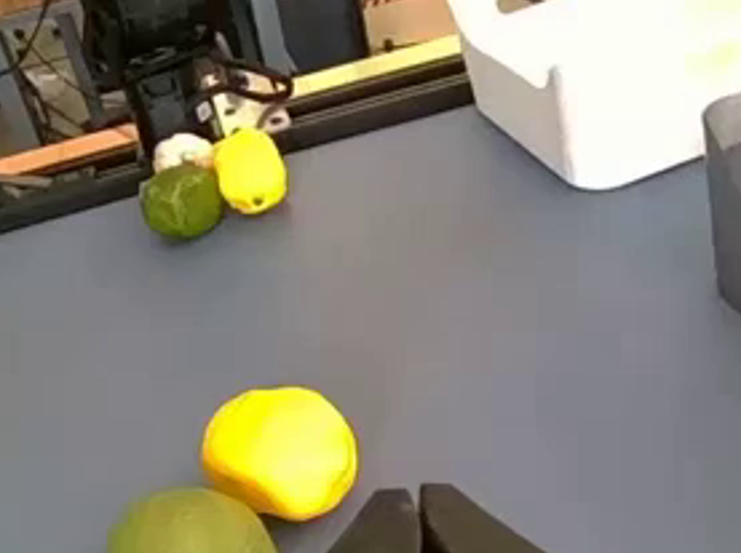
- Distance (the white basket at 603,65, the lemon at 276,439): 291 mm
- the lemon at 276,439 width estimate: 57 mm
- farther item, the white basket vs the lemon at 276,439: The white basket
